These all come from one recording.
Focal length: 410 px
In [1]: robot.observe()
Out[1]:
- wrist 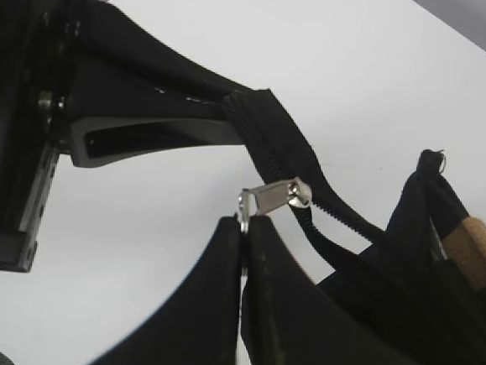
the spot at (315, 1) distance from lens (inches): 20.8
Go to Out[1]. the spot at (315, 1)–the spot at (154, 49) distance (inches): 17.1
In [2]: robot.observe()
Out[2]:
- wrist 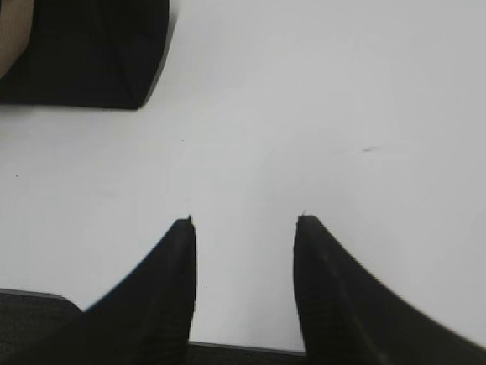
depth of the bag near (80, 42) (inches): 13.6
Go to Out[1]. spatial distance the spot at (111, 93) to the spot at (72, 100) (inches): 0.5
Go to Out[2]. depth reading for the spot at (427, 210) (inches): 13.7
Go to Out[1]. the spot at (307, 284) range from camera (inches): 3.3
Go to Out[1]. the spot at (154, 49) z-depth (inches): 6.1
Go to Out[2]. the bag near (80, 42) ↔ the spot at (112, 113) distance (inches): 3.2
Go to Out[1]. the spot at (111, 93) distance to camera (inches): 6.0
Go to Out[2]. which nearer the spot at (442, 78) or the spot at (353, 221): spot at (353, 221)
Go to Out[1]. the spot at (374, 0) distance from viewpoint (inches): 20.0
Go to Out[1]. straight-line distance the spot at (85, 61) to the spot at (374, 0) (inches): 17.9
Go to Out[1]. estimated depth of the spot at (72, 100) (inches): 5.9
